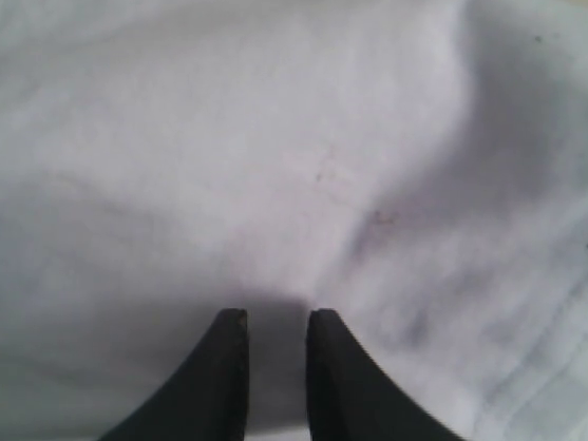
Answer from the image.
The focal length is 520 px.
- camera range to the stitched hem at (543, 394) (centimeters): 13.6
- the point at (151, 285) distance to camera (centimeters): 12.1
- measured depth of the point at (534, 341) (centimeters): 13.4
- spatial distance the stitched hem at (543, 394) to the point at (144, 99) (centimeters): 12.2
- camera range to the point at (526, 323) (centimeters): 13.4
- depth at the point at (506, 346) (centimeters): 13.4
- the point at (166, 244) distance from viewpoint (centimeters): 12.0
- distance from the point at (526, 323) to the point at (506, 346) (centimeters): 0.8
